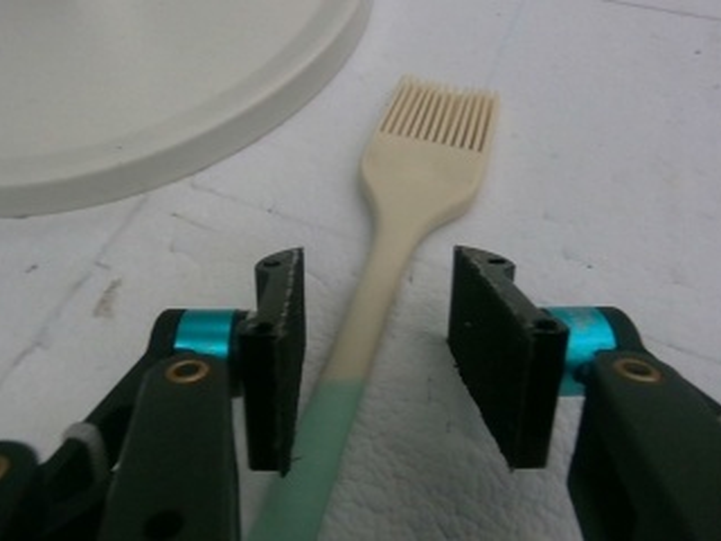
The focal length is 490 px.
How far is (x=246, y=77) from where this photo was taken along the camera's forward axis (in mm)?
140

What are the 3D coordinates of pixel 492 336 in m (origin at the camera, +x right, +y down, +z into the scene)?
(0.020, 0.010, 0.078)

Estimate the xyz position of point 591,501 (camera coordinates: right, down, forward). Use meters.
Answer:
(0.030, 0.030, 0.066)

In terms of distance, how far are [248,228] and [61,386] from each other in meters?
0.057

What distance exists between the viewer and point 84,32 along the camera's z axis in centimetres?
15.4

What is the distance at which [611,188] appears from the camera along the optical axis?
0.432ft

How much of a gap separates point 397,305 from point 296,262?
3.3 centimetres

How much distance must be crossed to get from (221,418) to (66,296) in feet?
0.269

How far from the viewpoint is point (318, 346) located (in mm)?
109

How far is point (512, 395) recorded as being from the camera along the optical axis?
0.236 ft

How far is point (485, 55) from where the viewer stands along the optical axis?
0.161 meters

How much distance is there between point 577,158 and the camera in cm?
13.7

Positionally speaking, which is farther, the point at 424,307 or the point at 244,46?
the point at 244,46

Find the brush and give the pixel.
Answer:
(415, 179)

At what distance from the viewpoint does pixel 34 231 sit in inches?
4.99

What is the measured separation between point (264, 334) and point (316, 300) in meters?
0.046

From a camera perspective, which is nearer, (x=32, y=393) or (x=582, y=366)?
(x=582, y=366)

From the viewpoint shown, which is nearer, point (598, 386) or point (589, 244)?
point (598, 386)
